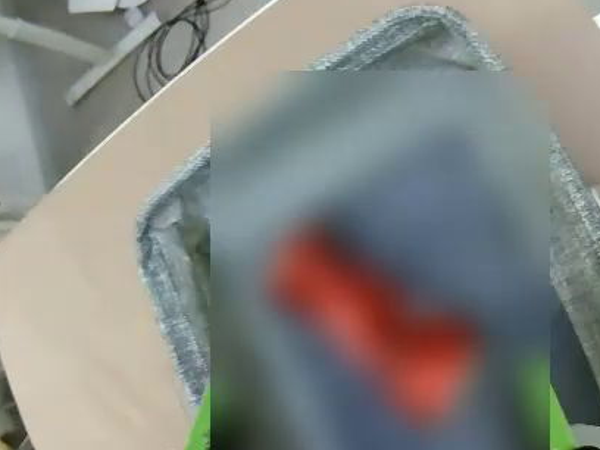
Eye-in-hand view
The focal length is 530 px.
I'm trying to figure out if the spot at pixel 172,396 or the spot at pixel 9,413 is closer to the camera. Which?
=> The spot at pixel 172,396.
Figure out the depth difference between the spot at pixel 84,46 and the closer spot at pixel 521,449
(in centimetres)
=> 138.4 cm.
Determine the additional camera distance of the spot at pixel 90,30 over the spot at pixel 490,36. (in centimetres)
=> 139.9 cm.
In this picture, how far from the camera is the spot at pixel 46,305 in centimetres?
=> 45.3 cm.
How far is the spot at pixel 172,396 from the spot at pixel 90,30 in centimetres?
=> 166.2 cm.
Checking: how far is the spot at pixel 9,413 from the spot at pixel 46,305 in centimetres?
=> 164.6 cm.
